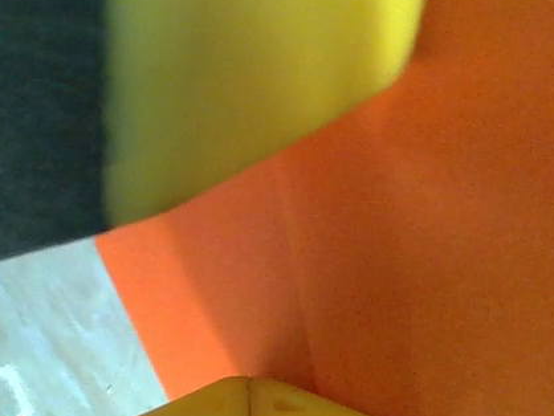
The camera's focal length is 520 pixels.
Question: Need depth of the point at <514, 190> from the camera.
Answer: Seen from the camera, the point at <514, 190> lies at a depth of 0.062 meters.

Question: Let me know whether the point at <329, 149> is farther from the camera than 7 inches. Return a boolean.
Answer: false

